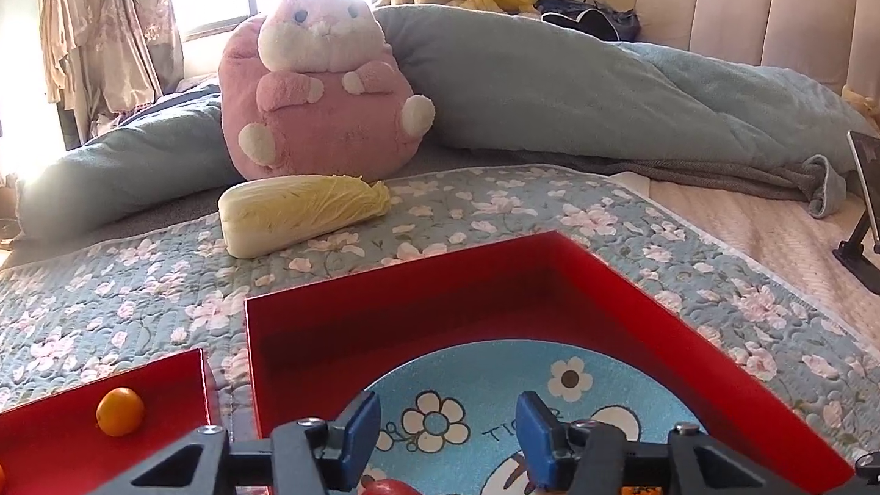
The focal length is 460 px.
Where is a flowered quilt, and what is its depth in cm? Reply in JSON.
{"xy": [113, 291], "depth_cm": 42.7}
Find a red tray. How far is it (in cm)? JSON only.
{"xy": [387, 303], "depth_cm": 31.4}
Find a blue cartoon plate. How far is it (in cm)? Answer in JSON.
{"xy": [479, 375], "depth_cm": 27.6}
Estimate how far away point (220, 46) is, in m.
1.896
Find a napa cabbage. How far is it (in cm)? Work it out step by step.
Pixel: (302, 212)
Endpoints: (297, 175), (312, 238)
Span in the image = √((312 - 297)² + (238 - 175)²) = 65 px
Physical span ≈ 7.3 cm
Depth = focal length · physical span / span in the image = 460 · 7.3 / 65 = 51.7 cm
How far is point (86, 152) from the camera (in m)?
0.573
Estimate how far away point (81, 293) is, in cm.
42.3
